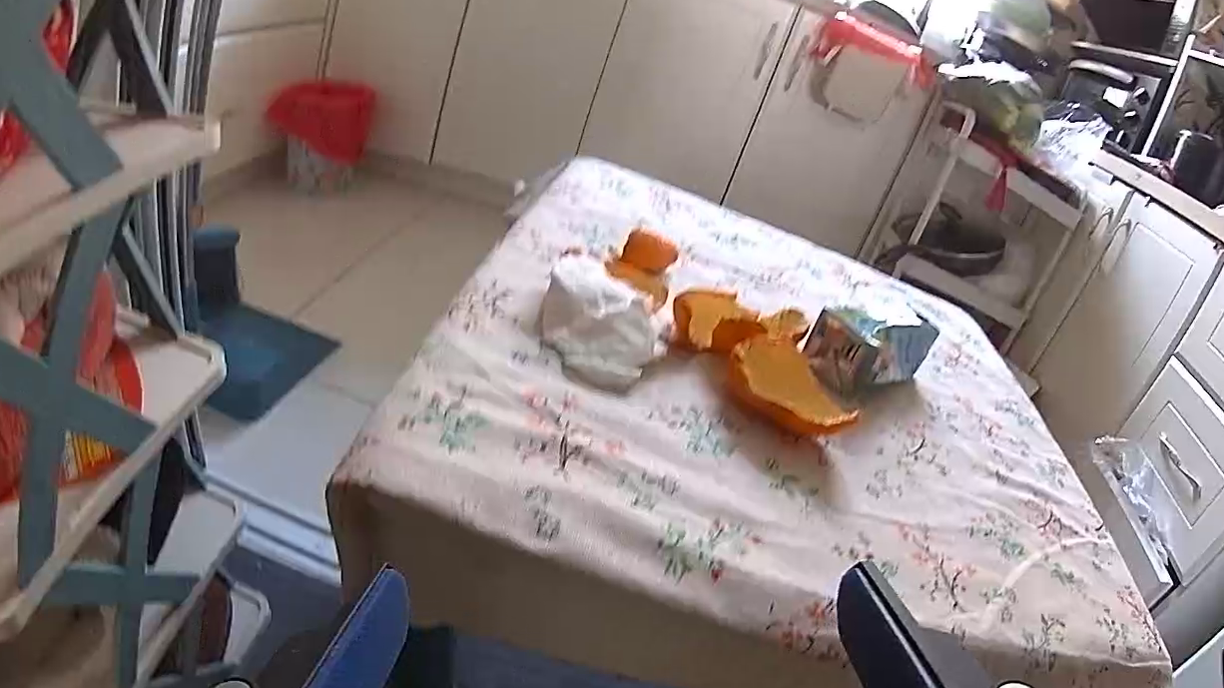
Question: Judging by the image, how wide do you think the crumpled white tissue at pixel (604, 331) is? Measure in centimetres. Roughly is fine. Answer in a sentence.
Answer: The estimated width of the crumpled white tissue at pixel (604, 331) is 7 centimetres.

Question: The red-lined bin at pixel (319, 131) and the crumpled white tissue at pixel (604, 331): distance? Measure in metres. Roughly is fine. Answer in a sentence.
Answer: Between the red-lined bin at pixel (319, 131) and the crumpled white tissue at pixel (604, 331), the distance is 1.25 metres.

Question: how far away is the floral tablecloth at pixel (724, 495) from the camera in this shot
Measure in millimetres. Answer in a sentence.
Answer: The distance from the camera to the floral tablecloth at pixel (724, 495) is 276 millimetres.

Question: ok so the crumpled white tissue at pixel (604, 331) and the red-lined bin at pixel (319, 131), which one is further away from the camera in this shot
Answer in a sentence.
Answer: Checking the crumpled white tissue at pixel (604, 331) against the red-lined bin at pixel (319, 131), the farther from the camera turns out to be the red-lined bin.

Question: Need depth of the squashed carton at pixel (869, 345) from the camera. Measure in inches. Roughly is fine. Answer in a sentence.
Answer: In this image, the depth of the squashed carton at pixel (869, 345) is roughly 15 inches.

